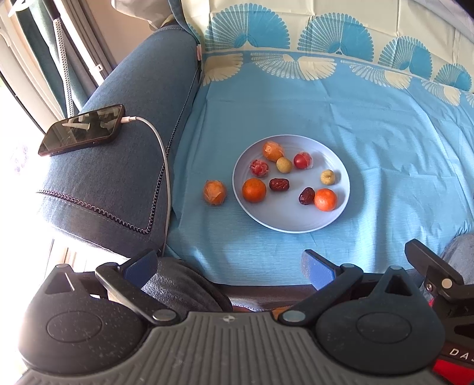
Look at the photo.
Would a computed width ratio of the orange fruit at (x=254, y=189) over the plate at (x=280, y=211) above one be a mistake?
=> yes
With a single light equally far from each, which of the orange fruit at (x=254, y=189) or the plate at (x=280, y=211) would shade a tinier patch of the surface behind it?
=> the orange fruit
